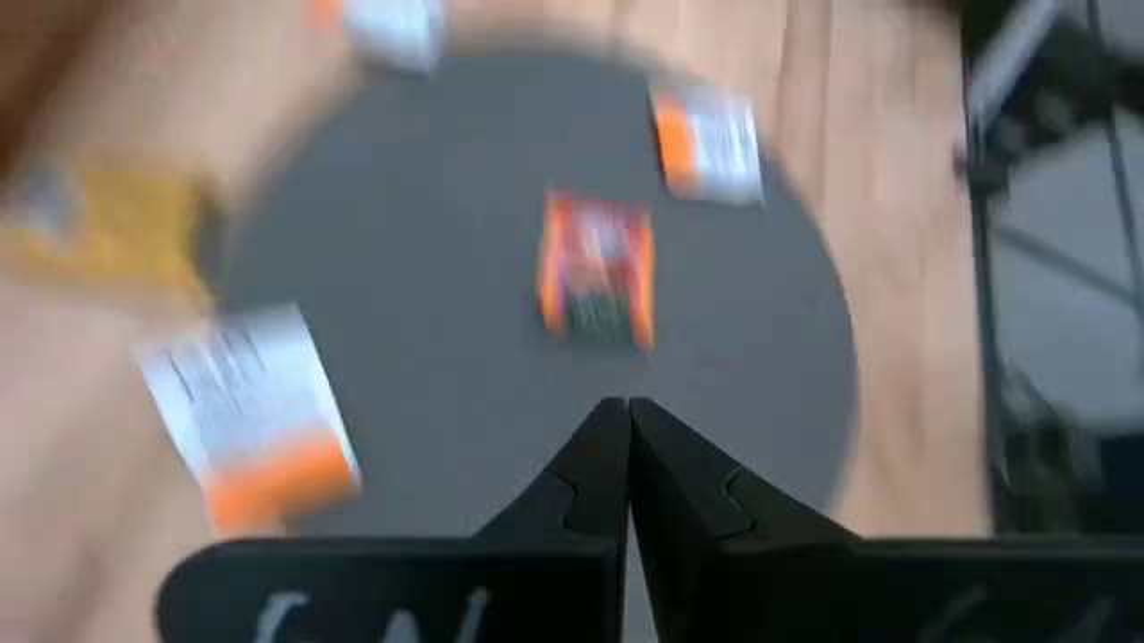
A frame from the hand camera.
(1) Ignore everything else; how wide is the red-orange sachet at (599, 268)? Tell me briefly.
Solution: Close to 0.071m.
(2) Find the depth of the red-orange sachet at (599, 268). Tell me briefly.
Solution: Close to 0.337m.
